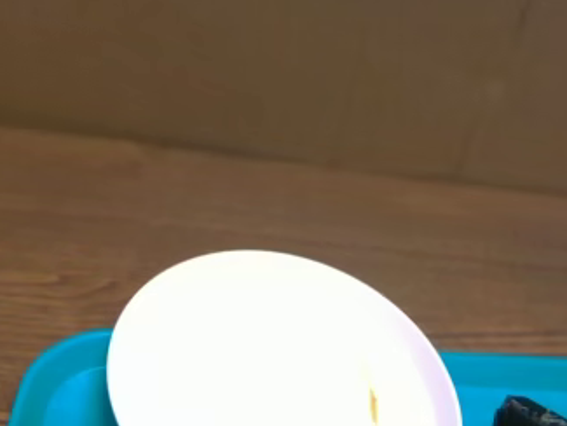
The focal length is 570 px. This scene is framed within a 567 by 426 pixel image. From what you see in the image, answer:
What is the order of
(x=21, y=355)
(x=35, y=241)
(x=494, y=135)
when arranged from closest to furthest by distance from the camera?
(x=21, y=355) → (x=35, y=241) → (x=494, y=135)

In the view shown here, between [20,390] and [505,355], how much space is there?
0.290 metres

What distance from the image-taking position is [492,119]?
0.630 meters

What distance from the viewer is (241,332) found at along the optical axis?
13.41 inches

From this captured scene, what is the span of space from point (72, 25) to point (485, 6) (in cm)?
39.9

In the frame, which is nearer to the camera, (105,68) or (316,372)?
(316,372)

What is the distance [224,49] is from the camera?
562 millimetres

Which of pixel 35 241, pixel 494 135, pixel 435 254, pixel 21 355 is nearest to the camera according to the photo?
pixel 21 355

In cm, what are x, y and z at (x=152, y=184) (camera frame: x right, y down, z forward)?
(-12.4, -2.7, 52.3)

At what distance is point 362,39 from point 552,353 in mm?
328

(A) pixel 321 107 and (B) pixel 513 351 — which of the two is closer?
(B) pixel 513 351

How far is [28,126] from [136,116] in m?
0.120

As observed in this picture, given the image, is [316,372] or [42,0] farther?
[42,0]

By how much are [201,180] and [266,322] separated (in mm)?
234

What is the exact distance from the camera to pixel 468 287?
0.472 m

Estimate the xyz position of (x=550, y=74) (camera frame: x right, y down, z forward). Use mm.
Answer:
(268, -141, 609)

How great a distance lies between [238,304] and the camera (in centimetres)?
34.7

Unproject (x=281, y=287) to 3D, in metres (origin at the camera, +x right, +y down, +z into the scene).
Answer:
(-0.002, 0.047, 0.358)

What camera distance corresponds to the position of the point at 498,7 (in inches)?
22.33

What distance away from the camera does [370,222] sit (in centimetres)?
53.8

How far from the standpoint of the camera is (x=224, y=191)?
536 millimetres

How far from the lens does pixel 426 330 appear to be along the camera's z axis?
1.342ft

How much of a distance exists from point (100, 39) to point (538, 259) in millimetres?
462
